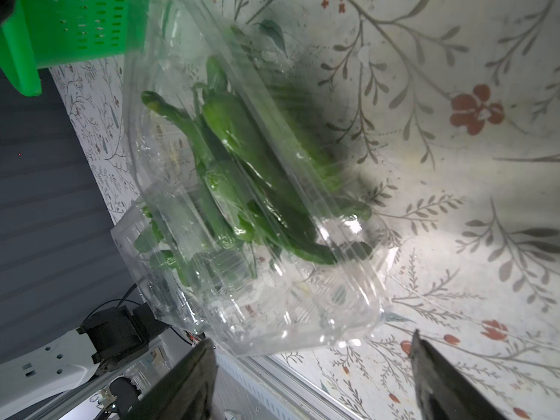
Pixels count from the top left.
- What is the fingertip distance to the green basket @ (x=54, y=32)? Tell me briefly.
- roughly 298 mm
